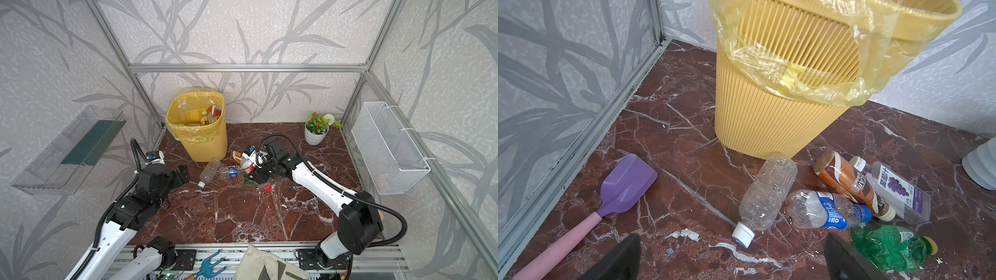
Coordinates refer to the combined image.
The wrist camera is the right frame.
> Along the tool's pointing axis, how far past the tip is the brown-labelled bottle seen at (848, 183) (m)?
about 0.215 meters
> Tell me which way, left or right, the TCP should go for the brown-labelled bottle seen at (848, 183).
right
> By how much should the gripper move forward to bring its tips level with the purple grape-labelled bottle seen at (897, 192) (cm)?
about 22.4 centimeters
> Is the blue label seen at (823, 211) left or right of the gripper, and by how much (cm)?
right 15.8 centimeters
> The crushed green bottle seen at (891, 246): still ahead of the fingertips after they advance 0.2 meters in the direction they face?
no
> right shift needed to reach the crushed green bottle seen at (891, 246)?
yes
